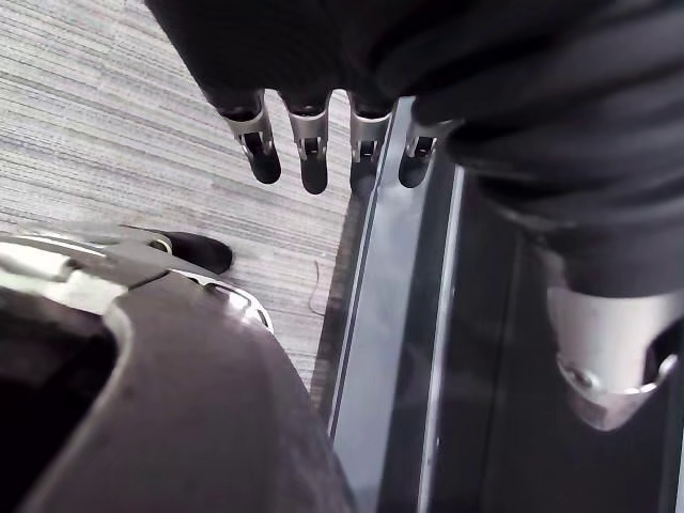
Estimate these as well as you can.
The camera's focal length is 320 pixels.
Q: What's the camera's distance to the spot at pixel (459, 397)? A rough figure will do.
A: 58 cm
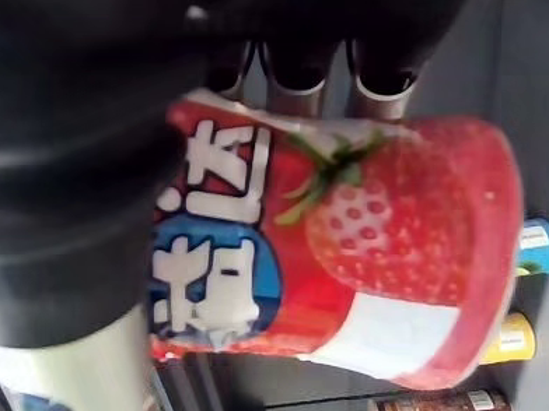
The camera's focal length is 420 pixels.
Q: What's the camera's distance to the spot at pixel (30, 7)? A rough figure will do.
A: 4 cm
